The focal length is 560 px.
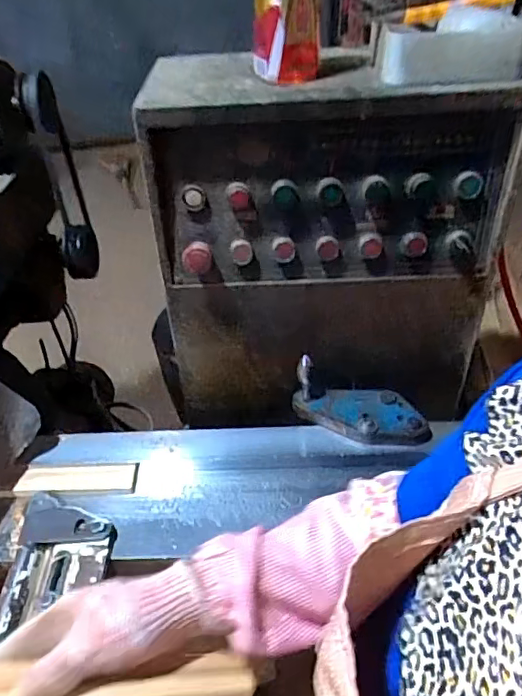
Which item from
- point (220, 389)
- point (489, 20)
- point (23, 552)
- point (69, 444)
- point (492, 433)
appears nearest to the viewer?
point (492, 433)

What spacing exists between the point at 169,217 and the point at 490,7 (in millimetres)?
414

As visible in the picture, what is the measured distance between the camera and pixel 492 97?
1.955ft

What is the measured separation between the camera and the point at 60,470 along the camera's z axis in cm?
77.7

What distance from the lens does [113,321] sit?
2099mm

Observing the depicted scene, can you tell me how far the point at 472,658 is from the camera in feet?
0.810

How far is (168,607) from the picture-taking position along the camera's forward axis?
0.407 meters

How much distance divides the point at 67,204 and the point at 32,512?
59.4 cm

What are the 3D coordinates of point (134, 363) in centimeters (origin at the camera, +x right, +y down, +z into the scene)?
(-50.2, 6.4, 221.3)

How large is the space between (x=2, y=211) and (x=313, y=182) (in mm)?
639

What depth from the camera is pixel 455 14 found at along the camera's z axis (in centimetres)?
60.3

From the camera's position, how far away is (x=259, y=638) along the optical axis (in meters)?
0.415

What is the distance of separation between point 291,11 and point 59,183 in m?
0.600

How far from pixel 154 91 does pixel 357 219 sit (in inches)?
10.78

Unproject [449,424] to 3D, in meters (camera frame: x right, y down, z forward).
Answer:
(0.261, 0.107, 0.781)

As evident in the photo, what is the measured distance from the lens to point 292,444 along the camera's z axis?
2.574 feet

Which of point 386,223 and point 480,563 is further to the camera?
point 386,223

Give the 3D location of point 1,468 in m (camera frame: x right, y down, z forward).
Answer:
(-0.352, 0.164, 0.744)

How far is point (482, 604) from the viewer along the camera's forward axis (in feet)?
0.844

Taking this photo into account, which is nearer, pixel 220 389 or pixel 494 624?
pixel 494 624

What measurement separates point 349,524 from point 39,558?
412 mm

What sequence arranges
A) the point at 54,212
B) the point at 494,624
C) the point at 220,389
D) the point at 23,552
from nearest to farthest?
the point at 494,624
the point at 23,552
the point at 220,389
the point at 54,212

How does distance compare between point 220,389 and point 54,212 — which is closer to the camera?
point 220,389
